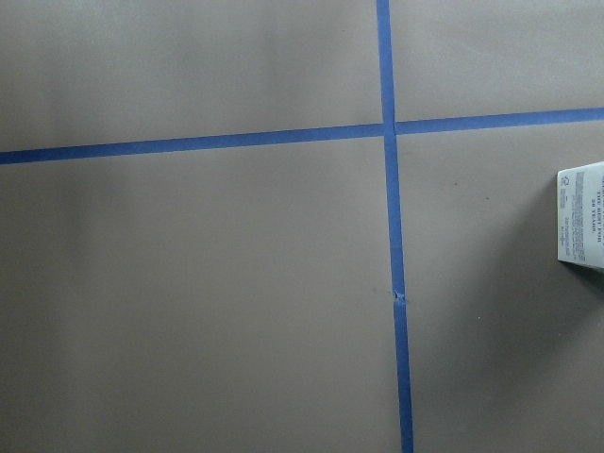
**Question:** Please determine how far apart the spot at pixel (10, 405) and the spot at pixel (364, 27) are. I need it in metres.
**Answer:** 0.427 metres.

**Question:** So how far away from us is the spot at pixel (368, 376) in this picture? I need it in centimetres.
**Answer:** 35.7 centimetres.

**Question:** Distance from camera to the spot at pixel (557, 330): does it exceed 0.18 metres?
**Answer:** Yes.

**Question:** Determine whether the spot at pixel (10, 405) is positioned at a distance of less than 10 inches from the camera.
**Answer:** No.

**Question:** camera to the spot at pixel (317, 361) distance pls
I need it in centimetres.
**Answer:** 35.8 centimetres.

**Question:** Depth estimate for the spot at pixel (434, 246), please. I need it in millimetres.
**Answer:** 350 millimetres.

